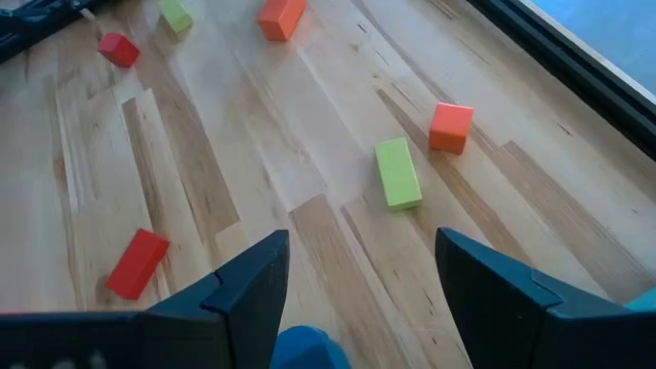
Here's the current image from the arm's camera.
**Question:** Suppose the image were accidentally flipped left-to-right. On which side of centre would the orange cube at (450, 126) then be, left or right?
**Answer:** Left.

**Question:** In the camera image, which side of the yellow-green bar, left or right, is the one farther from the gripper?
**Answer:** Right.

